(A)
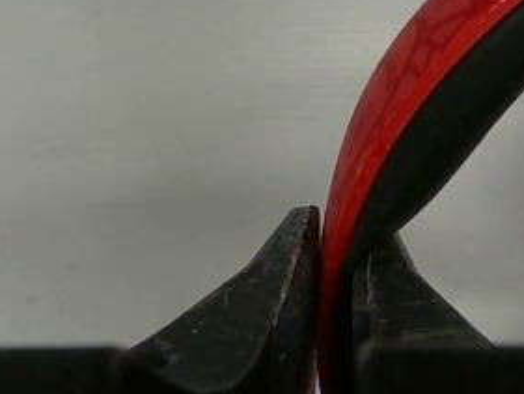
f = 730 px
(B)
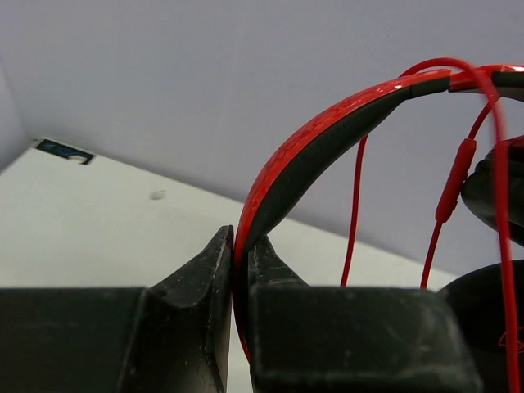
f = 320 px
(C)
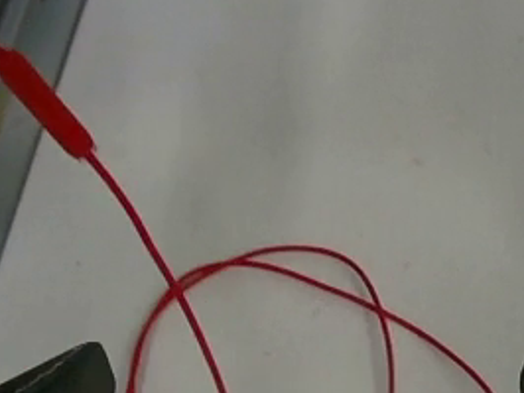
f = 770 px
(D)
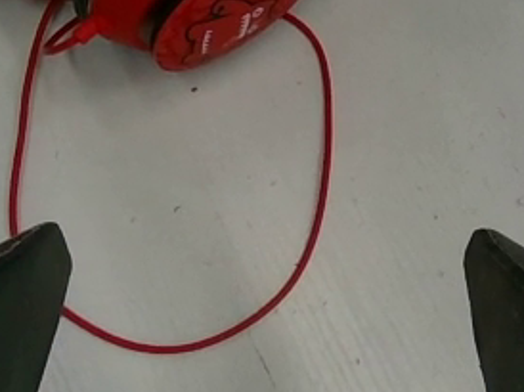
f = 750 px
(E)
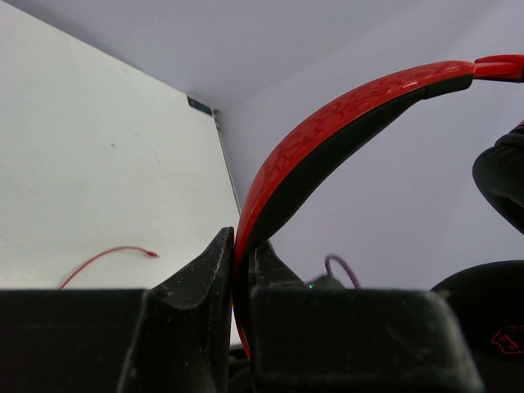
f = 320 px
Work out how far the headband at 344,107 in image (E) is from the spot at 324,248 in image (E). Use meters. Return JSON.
{"result_m": 0.806}

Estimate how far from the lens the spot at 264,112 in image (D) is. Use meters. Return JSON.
{"result_m": 0.318}

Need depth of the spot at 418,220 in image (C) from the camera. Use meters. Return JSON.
{"result_m": 0.420}

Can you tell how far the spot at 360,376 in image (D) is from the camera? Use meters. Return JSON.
{"result_m": 0.294}

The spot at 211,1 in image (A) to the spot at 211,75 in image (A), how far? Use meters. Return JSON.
{"result_m": 0.031}

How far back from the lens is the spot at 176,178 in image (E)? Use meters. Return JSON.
{"result_m": 0.733}

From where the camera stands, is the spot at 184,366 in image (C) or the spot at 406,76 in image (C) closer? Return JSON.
{"result": "spot at 184,366 in image (C)"}

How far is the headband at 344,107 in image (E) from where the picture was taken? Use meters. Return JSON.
{"result_m": 0.101}

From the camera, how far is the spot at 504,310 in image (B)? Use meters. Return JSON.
{"result_m": 0.150}

